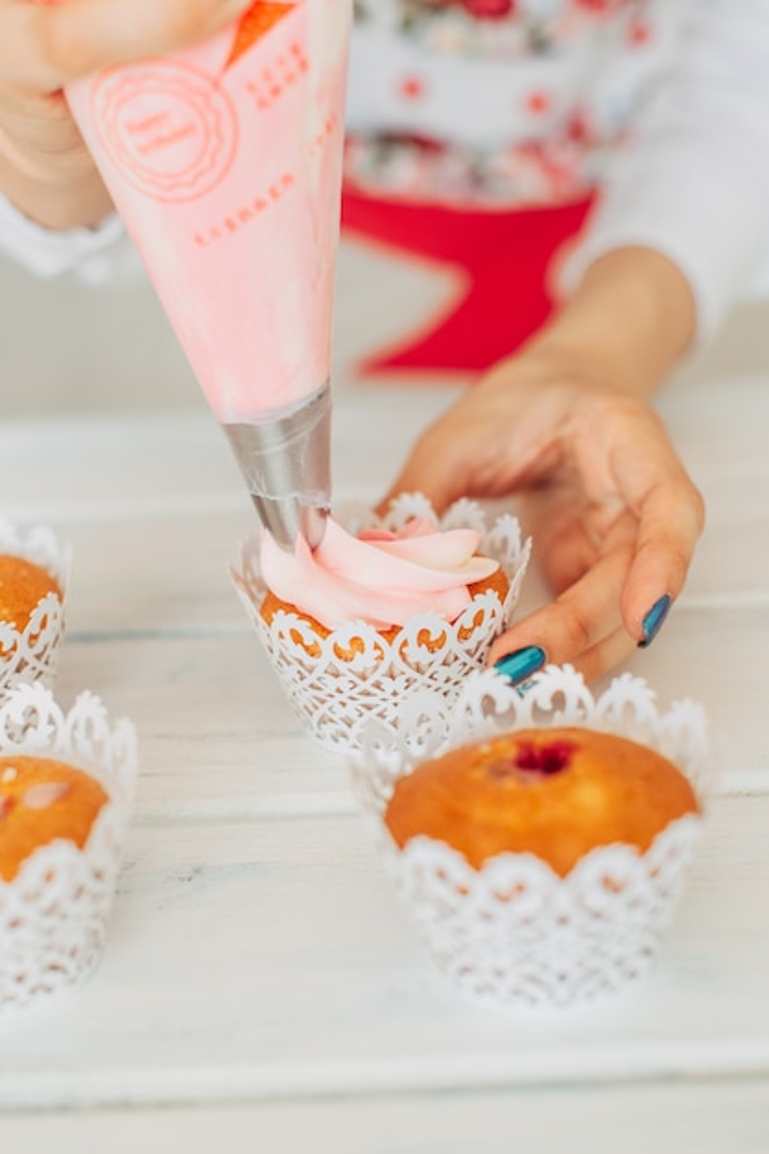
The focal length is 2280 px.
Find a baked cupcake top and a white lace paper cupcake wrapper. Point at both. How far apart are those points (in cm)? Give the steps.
Baked cupcake top: at (543, 797), depth ≈ 50.8 cm
White lace paper cupcake wrapper: at (522, 891), depth ≈ 49.1 cm
Gap in the image plane ≈ 1.9 cm
Depth gap = 50.8 − 49.1 = 1.7 cm
Straight-line distance = √(gap in the image plane² + depth gap²) = √(1.9² + 1.7²) = 2.5 cm
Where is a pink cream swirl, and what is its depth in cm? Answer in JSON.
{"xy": [377, 574], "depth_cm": 59.6}
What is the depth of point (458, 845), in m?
0.505
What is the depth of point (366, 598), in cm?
59.4
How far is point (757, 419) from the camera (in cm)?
81.2
